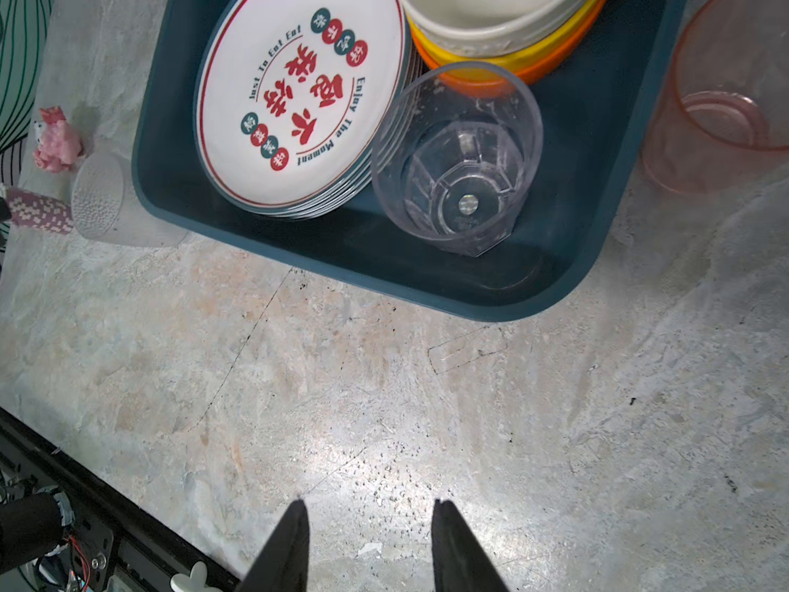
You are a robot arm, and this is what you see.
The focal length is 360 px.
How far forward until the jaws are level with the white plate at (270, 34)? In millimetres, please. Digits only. 314
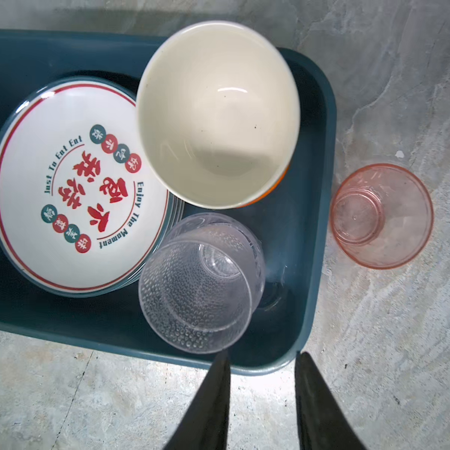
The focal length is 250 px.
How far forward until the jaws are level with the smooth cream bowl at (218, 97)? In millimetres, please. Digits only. 172
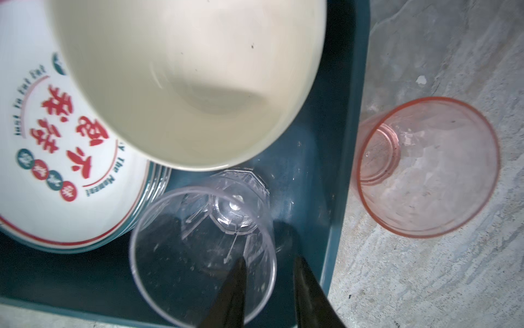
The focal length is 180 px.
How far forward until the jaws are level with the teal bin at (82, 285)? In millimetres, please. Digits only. 36
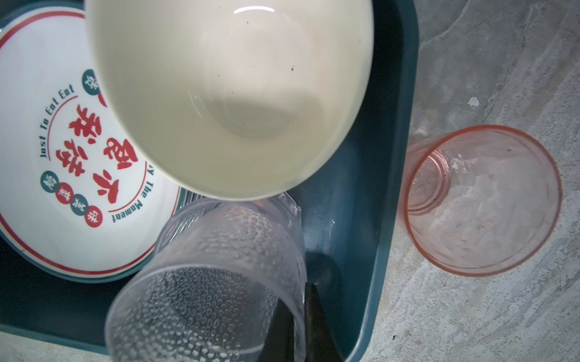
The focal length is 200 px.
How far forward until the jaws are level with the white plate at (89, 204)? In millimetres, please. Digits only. 91
